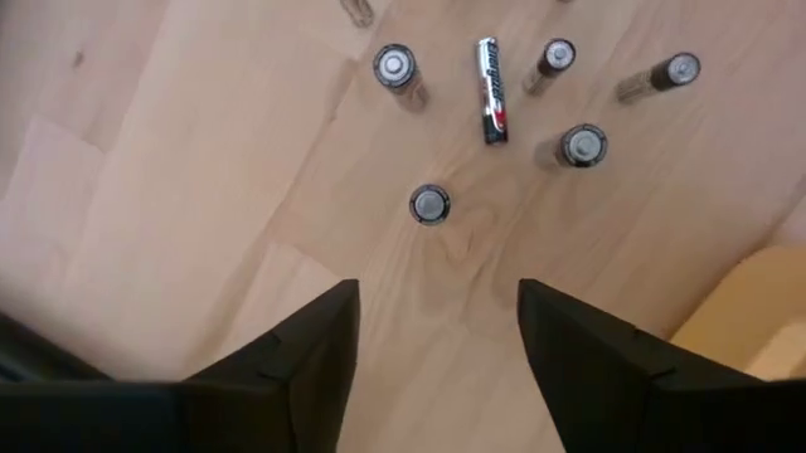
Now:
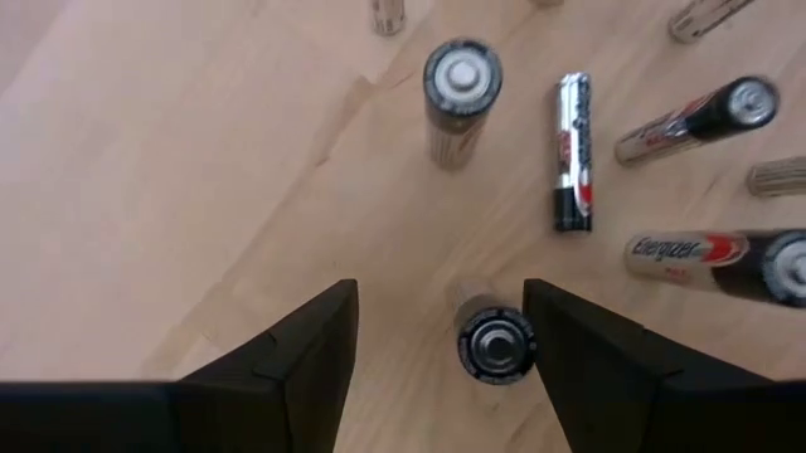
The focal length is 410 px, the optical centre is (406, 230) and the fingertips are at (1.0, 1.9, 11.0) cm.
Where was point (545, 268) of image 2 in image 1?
[482, 170]
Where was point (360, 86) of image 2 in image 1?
[349, 64]
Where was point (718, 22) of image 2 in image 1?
out of view
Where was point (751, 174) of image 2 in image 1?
[616, 88]
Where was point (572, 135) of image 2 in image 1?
[487, 79]
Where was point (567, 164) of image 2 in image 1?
[487, 99]
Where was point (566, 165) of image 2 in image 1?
[486, 100]
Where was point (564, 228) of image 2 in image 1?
[490, 142]
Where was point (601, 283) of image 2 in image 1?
[519, 176]
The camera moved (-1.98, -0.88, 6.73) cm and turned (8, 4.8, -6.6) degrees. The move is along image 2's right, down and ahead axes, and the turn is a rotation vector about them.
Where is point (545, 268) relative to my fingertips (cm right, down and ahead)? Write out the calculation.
In image 1: (482, 170)
Lens distortion: small
With the camera's turn undone = (482, 170) rotated by (-8, -4.8, 6.6) degrees = (449, 235)
Disparity in x = 449 - 545 = -96 px
Pixels from centre = 449 - 406 = 43 px
Depth = (focal length · move right - pixels from centre · move ahead) / disparity = (410 · (-1.98) - 43 · 6.73) / (-96) = (-811.8 - 289.39) / (-96) = -1101.19 / (-96) = 11.5 cm
Right of the camera = (x - centre x) · depth / focal length = (545 - 406) · 11.5 / 410 = 3.9 cm
Down from the camera = (y - centre y) · depth / focal length = (268 - 230) · 11.5 / 410 = 1.1 cm
From the fingertips = (right, down, depth) - fingertips = (3.9, 1.1, 11.5) - (1.0, 1.9, 11.0) = (2.9, -0.8, 0.5) cm
Would the fingertips close on that exact spot? maybe
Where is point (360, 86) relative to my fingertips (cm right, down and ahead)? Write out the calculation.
In image 1: (349, 64)
Lens distortion: small
With the camera's turn undone = (349, 64) rotated by (-8, -4.8, 6.6) degrees = (333, 119)
Disparity in y = 119 - 86 = 33 px
Pixels from centre = 119 - 230 = -111 px
Depth = (focal length · move down - pixels from centre · move ahead) / disparity = (410 · (-0.88) - (-111) · 6.73) / 33 = (-360.8 - (-747.03)) / 33 = 386.23 / 33 = 11.7 cm
Right of the camera = (x - centre x) · depth / focal length = (360 - 406) · 11.7 / 410 = -1.3 cm
Down from the camera = (y - centre y) · depth / focal length = (86 - 230) · 11.7 / 410 = -4.1 cm
From the fingertips = (right, down, depth) - fingertips = (-1.3, -4.1, 11.7) - (1.0, 1.9, 11.0) = (-2.3, -6.0, 0.7) cm
Would the fingertips close on that exact spot? no
